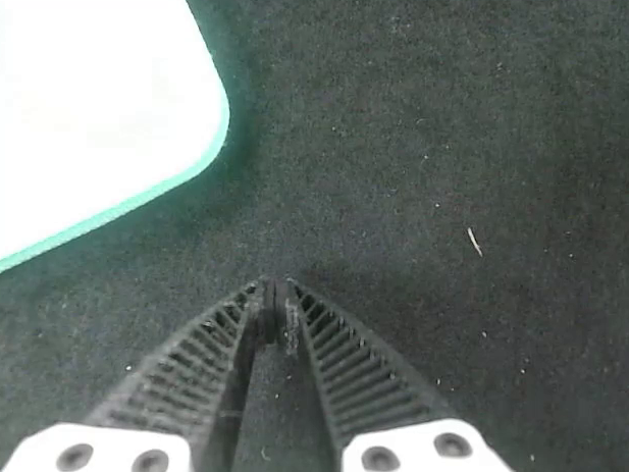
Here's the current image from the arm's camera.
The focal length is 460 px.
Q: How much distance separates the camera from the spot at (477, 160), in cm? Number only.
A: 14.7
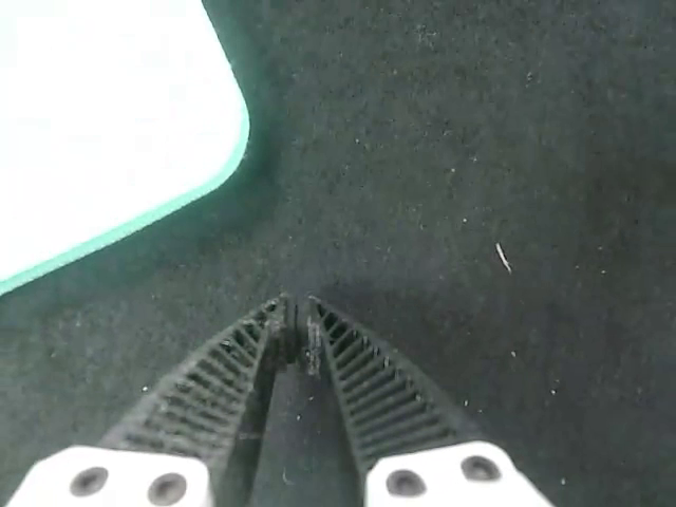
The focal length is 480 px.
Q: How much distance separates the camera from the spot at (342, 112), in cm? Number only.
A: 14.6
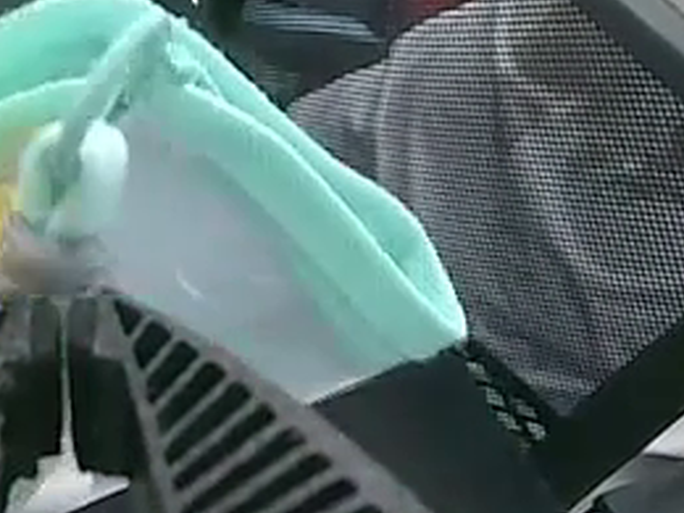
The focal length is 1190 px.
Q: How much distance separates the camera from the spot at (288, 172), in cm? Number only.
A: 17.5
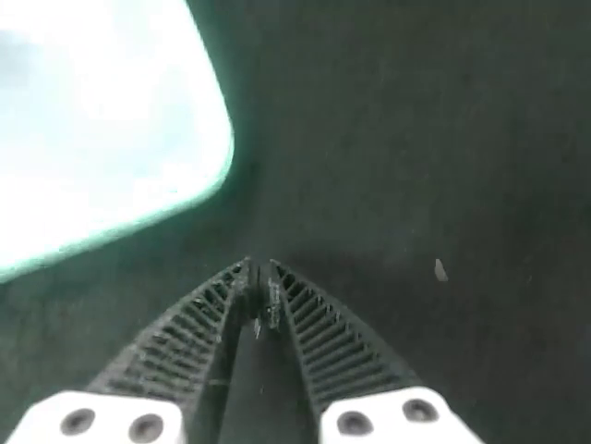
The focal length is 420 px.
Q: How much distance separates the camera from the spot at (275, 343), in cm? Number only.
A: 13.7
